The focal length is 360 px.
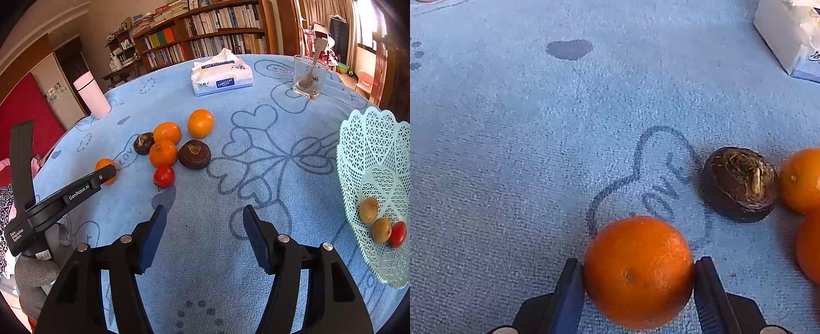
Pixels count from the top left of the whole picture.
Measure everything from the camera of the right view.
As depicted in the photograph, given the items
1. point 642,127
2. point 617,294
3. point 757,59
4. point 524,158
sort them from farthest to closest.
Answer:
point 757,59 → point 642,127 → point 524,158 → point 617,294

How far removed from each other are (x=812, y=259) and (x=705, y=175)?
0.213ft

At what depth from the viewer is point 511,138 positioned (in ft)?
0.582

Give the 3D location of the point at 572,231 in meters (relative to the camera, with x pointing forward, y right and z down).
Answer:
(0.150, -0.018, 0.028)

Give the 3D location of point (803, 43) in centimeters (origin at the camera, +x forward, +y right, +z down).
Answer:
(24.5, 14.8, -9.9)

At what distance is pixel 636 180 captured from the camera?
17.3 cm

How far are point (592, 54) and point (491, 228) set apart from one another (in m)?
0.143

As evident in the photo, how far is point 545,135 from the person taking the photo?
0.183 m

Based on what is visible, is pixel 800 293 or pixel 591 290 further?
pixel 800 293

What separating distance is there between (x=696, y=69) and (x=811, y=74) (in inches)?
4.23

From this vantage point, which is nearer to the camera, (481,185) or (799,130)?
(481,185)

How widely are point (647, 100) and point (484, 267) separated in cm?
13.2

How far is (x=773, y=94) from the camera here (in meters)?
0.239

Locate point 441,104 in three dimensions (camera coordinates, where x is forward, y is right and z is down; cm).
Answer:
(18.4, -9.9, -3.6)

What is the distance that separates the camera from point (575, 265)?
11.4 cm

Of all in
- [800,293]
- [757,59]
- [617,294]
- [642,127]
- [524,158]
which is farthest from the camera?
[757,59]

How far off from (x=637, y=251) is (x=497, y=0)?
0.274 m

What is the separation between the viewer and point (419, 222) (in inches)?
5.49

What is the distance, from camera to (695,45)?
0.876 ft

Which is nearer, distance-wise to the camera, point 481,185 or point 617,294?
point 617,294

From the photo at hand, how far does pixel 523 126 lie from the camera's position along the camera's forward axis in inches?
7.26

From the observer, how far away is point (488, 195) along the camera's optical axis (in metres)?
0.155

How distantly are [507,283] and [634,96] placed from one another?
13.1 cm
